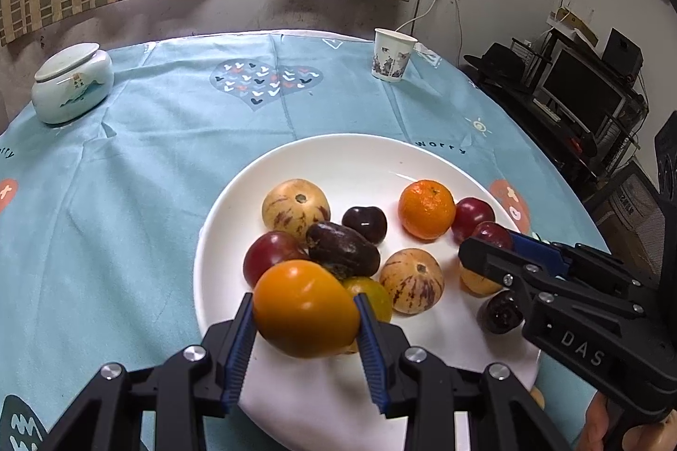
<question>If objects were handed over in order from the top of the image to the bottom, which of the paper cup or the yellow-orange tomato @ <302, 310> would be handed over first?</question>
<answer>the paper cup</answer>
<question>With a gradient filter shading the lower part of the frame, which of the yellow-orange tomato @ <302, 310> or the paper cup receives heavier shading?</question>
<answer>the yellow-orange tomato</answer>
